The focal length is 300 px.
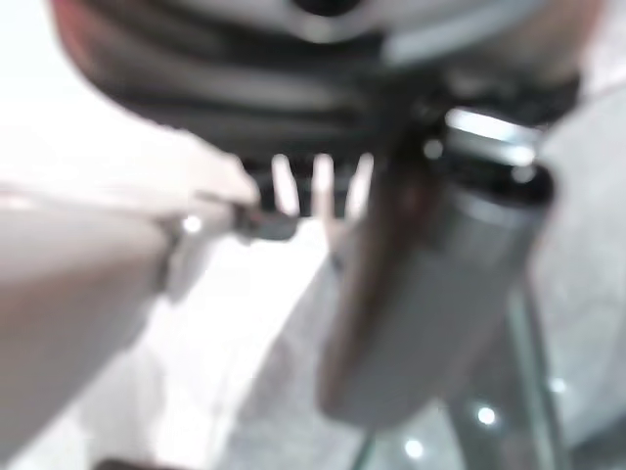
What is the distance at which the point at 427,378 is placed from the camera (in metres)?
0.07

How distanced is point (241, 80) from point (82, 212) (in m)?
0.12

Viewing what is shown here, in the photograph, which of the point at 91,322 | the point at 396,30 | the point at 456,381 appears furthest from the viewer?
the point at 91,322

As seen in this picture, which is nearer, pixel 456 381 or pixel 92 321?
pixel 456 381

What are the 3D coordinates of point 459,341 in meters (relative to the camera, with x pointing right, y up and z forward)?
(0.027, -0.019, 0.061)

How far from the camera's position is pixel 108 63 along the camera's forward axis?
43mm

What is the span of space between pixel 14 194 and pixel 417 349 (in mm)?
165

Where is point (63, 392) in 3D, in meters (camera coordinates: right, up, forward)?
(-0.077, -0.043, 0.087)

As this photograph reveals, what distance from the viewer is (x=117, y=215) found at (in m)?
0.14

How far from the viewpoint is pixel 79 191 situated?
0.565 feet

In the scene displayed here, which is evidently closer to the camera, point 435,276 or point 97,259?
point 435,276

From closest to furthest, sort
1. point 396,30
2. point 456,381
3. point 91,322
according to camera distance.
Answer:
point 396,30 < point 456,381 < point 91,322

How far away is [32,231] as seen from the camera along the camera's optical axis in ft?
0.30

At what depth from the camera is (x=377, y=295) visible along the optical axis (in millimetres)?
60

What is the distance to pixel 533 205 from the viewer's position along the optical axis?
45mm

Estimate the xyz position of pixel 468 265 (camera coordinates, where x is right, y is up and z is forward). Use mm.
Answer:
(23, -3, 49)

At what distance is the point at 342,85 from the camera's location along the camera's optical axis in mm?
44

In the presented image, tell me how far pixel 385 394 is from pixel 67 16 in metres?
0.10

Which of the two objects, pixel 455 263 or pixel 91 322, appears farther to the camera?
pixel 91 322

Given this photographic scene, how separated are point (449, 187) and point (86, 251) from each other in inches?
4.43

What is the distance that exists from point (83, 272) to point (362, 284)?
9.0cm

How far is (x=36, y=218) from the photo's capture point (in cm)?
9.7

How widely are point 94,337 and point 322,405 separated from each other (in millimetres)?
78
